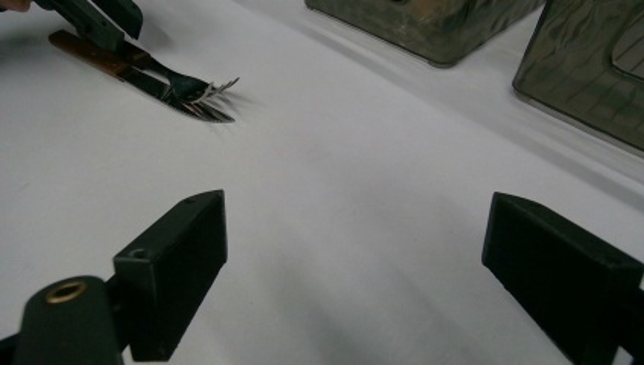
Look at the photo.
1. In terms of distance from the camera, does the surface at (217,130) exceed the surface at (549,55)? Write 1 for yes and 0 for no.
1
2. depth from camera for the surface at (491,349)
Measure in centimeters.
about 11.0 centimetres
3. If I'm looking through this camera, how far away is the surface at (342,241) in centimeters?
about 14.2 centimetres
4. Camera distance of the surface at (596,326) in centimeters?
about 6.3 centimetres
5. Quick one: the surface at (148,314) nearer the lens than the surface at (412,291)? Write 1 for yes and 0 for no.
1
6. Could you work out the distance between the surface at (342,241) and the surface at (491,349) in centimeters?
about 6.5 centimetres
